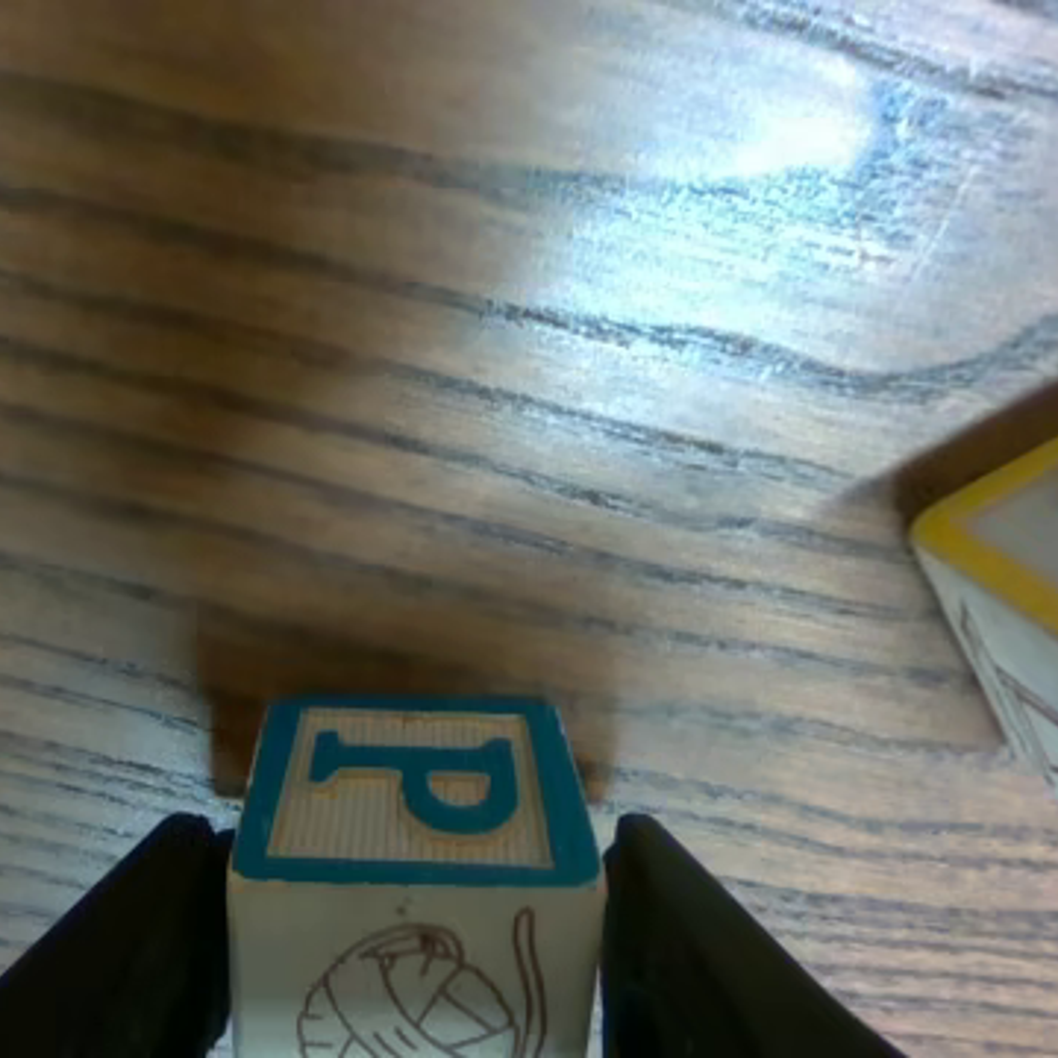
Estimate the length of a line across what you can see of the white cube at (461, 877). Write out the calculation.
Physical size ≈ 3.0 cm
Endpoints: (230, 877), (601, 877)
Size in the image = 601 − 230 = 371 px
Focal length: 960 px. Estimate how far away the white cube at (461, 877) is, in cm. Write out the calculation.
Distance from the camera = focal length × physical size / size in the image = 960 × 3.0 / 371 = 7.8 cm
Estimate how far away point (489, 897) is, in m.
0.077
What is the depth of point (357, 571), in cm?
9.5
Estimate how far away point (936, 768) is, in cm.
10.2
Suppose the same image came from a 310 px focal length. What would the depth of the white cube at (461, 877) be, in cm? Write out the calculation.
Distance from the camera = focal length × physical size / size in the image = 310 × 3.0 / 371 = 2.5 cm
